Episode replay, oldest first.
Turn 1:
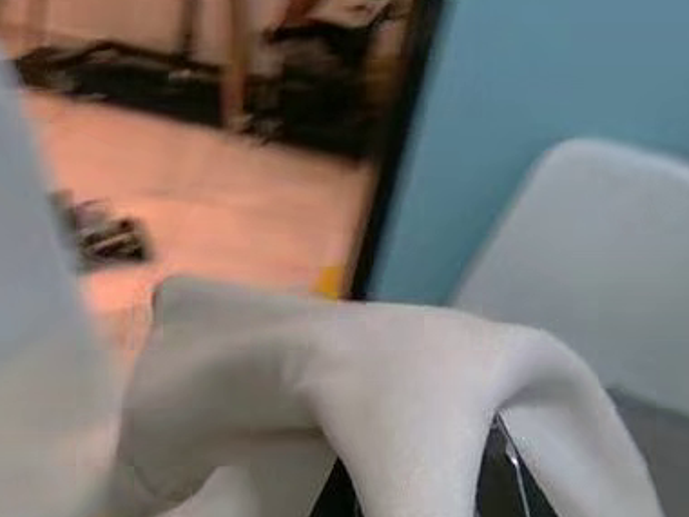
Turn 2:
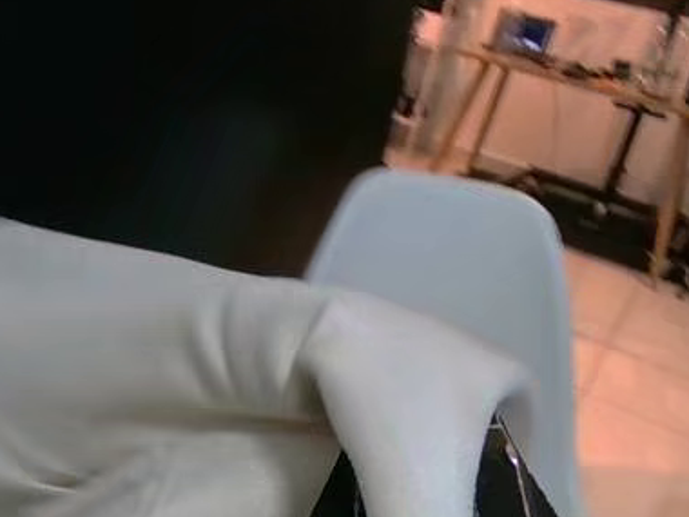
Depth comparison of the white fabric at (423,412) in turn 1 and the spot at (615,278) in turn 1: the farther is the spot at (615,278) in turn 1.
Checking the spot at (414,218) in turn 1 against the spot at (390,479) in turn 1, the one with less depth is the spot at (390,479) in turn 1.
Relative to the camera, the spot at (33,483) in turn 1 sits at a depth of 29.5 in.
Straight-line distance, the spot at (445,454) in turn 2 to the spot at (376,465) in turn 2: 0.3 in.
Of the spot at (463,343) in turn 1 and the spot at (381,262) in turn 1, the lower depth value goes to the spot at (463,343) in turn 1.
